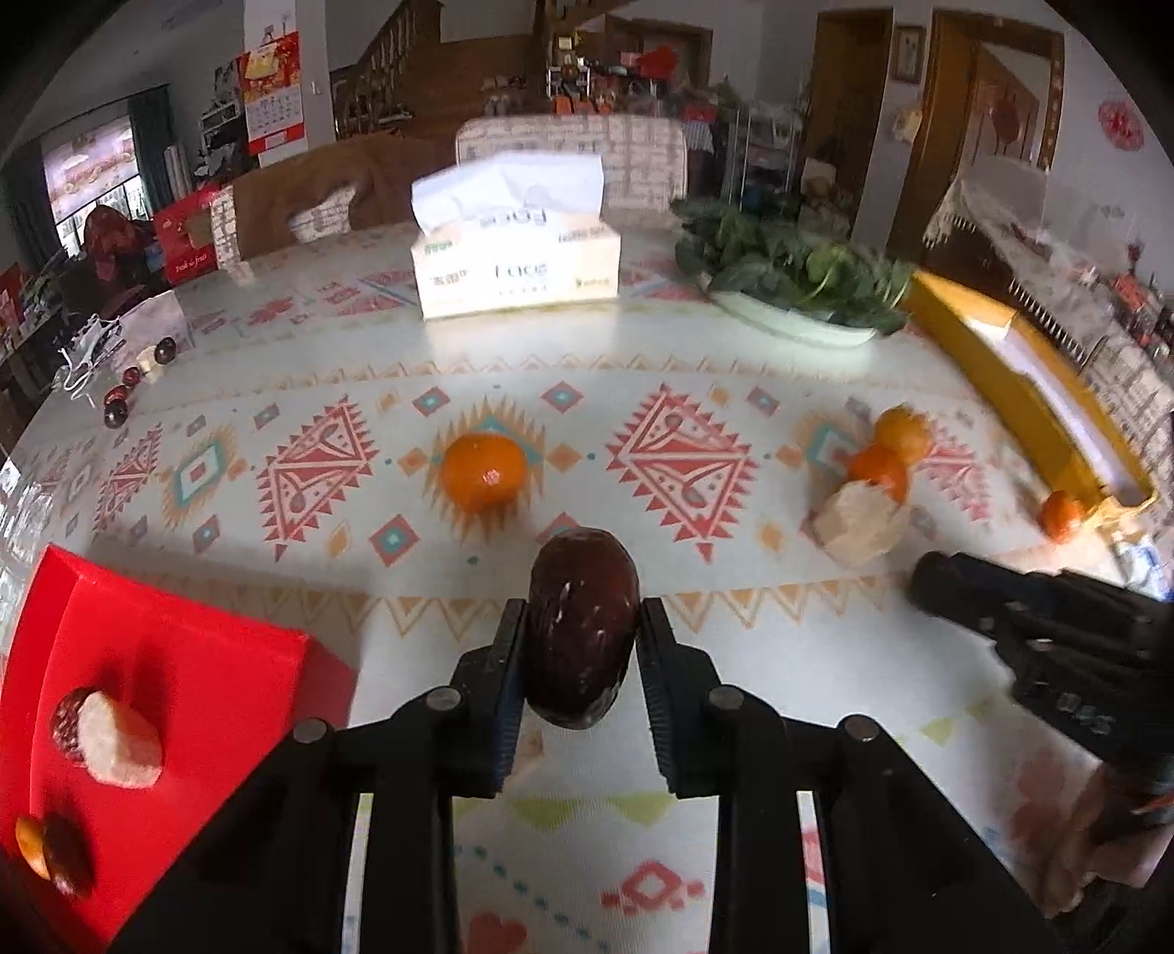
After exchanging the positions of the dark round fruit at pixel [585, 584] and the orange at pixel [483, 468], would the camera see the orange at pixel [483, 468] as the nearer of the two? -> yes
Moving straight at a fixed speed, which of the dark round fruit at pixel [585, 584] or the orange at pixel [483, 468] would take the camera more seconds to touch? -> the orange
